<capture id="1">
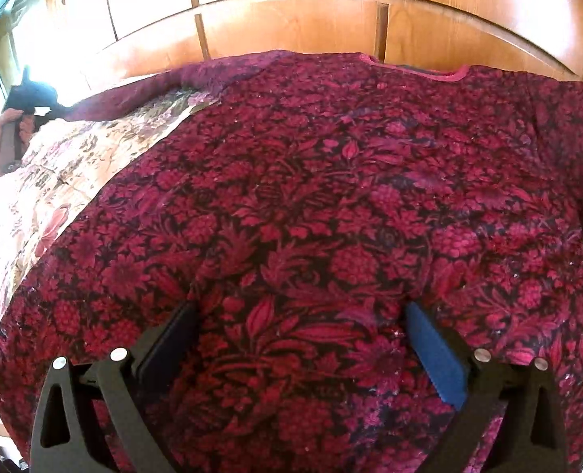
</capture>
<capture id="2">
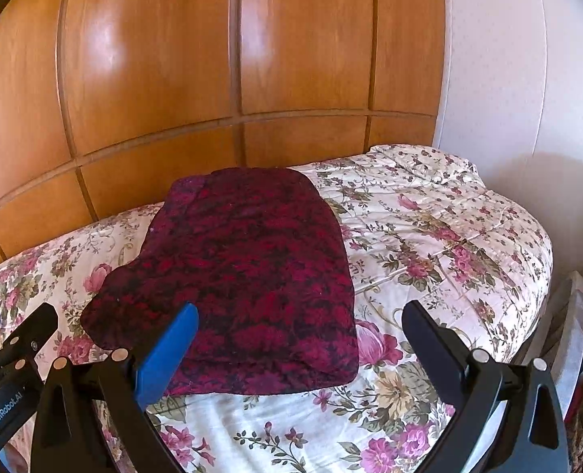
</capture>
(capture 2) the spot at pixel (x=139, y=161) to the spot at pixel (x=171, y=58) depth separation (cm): 10
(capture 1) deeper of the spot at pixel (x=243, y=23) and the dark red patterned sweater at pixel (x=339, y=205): spot at pixel (x=243, y=23)
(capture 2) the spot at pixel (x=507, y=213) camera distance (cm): 43
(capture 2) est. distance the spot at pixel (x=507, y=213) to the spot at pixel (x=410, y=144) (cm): 45
